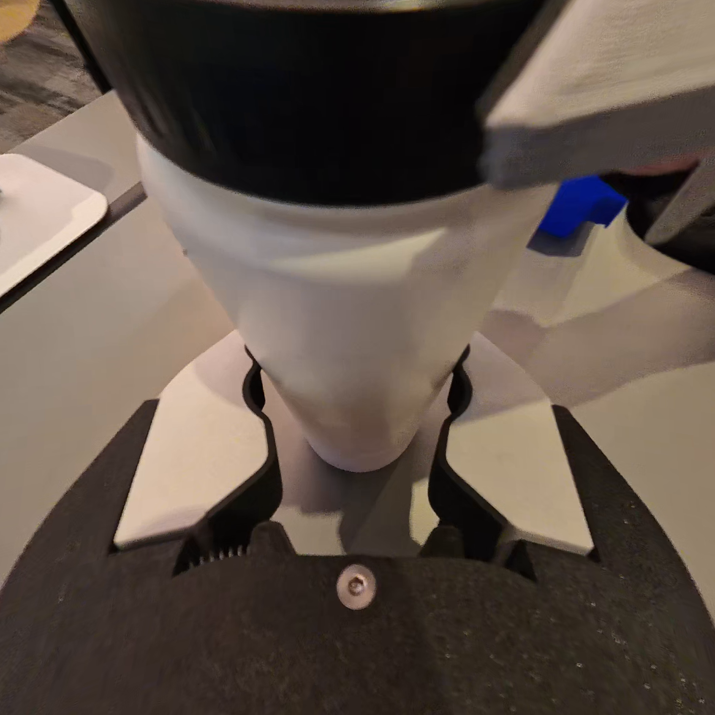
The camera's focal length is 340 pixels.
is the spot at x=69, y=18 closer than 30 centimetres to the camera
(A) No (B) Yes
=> (A) No
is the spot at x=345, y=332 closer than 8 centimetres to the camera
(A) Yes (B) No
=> (A) Yes
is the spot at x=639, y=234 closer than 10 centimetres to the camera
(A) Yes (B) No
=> (B) No
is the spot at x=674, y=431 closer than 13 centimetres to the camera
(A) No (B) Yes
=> (A) No
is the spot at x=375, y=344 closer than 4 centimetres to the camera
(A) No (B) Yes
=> (A) No
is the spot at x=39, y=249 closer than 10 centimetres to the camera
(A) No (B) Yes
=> (A) No
